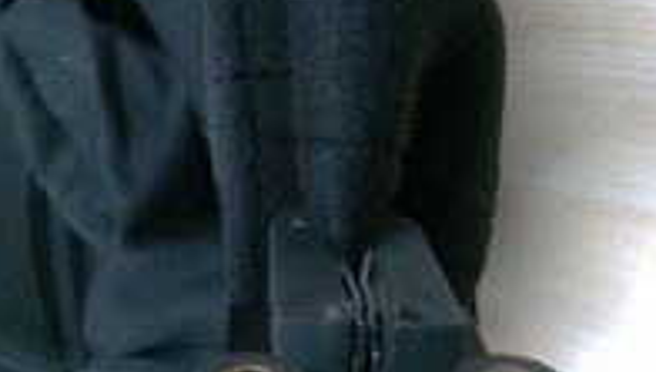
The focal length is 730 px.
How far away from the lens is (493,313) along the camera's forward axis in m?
0.214

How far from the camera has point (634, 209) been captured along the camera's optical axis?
0.626 ft

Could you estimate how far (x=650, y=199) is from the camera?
189 millimetres

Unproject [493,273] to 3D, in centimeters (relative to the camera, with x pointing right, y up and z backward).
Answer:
(4.7, -2.5, -21.4)

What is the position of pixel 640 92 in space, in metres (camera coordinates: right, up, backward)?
(0.078, 0.023, -0.189)

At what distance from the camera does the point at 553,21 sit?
20.0cm

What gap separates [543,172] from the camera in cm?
20.3

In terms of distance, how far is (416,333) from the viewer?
77mm

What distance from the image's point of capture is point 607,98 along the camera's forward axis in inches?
7.60

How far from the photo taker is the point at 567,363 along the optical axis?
0.203 m

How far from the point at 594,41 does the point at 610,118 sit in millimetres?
20

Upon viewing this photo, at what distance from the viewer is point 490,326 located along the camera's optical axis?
21.5 centimetres

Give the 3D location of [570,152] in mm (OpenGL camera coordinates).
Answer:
(64, 9, -199)
